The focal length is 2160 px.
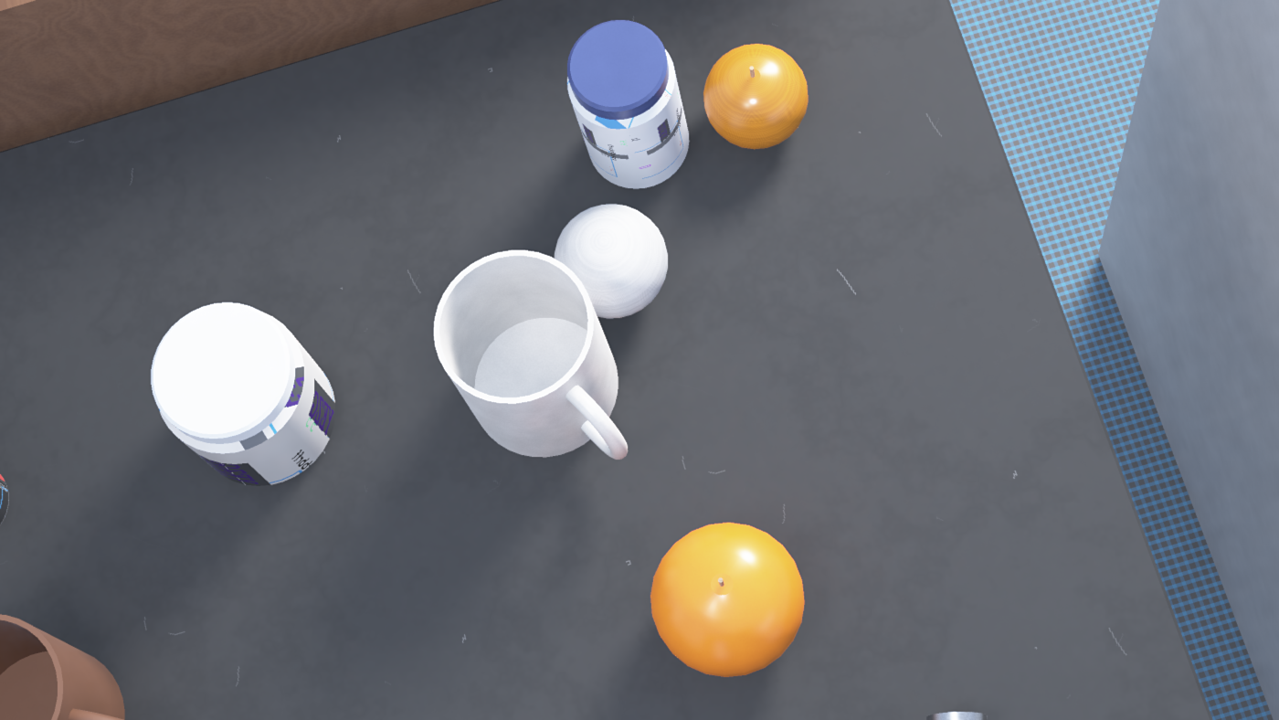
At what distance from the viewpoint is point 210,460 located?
4.046 ft

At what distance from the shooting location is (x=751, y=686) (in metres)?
1.209

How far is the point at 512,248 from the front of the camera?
4.293 feet

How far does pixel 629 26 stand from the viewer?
1220mm

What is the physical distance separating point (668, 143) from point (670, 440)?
0.174 meters

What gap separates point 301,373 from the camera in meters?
1.215

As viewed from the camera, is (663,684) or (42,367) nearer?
(663,684)

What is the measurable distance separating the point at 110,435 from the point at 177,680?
15.8cm

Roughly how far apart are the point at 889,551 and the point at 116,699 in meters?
0.450

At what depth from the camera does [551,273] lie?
3.956 ft

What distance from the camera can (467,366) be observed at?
125.7 cm

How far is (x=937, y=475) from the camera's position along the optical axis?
4.050 ft

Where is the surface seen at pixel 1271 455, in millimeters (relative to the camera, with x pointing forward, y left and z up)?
(1728, -506, -76)

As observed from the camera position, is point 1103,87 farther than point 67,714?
Yes

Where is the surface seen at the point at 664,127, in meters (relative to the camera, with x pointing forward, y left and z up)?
(1.244, -0.014, 0.134)

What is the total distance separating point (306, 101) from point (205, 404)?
24.8 cm

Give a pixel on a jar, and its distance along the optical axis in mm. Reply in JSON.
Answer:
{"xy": [243, 394], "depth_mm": 1194}

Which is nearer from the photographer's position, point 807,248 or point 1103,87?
point 807,248
